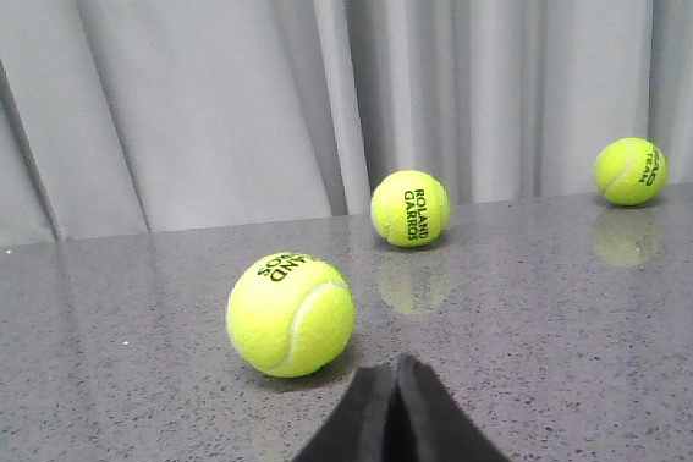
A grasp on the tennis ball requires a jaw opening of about 6.8 cm.
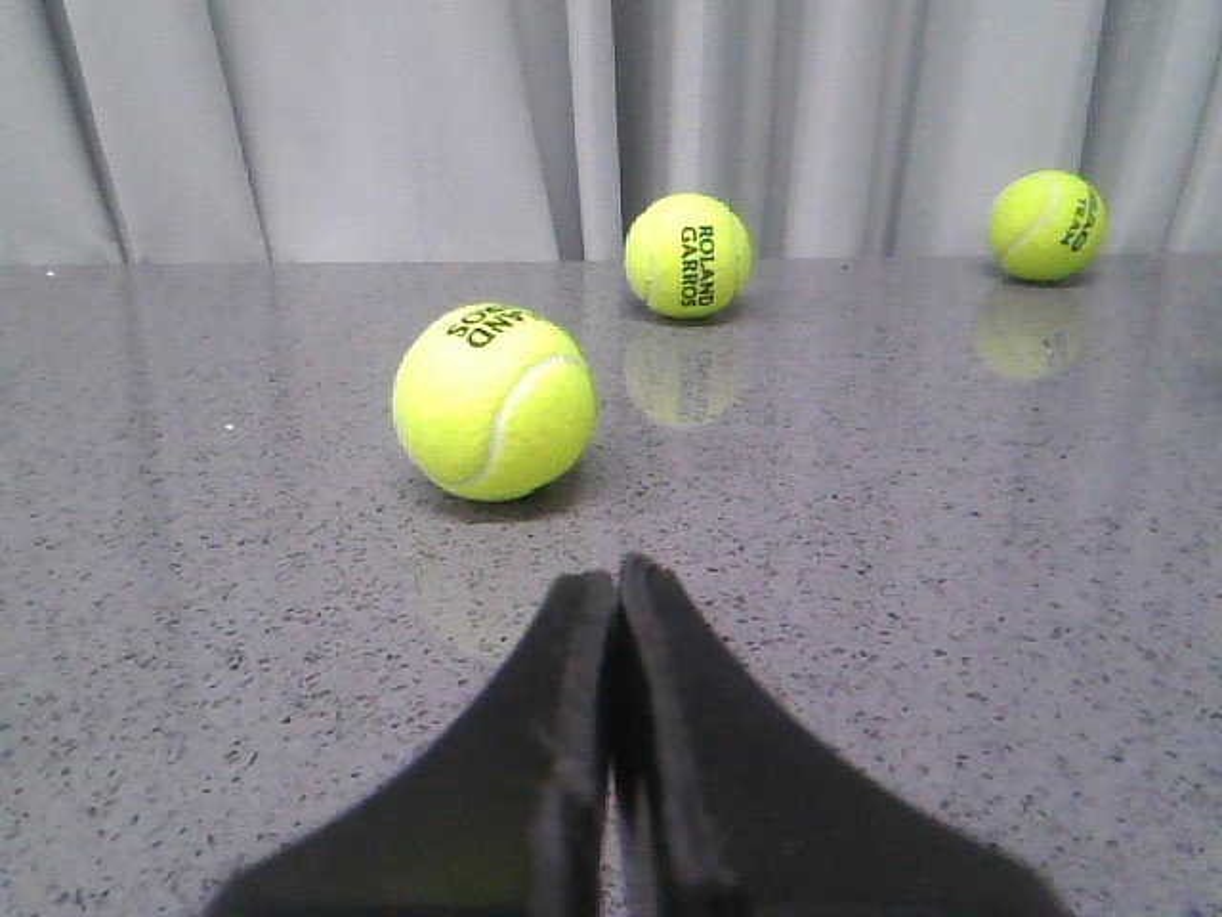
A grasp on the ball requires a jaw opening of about 6.7 cm.
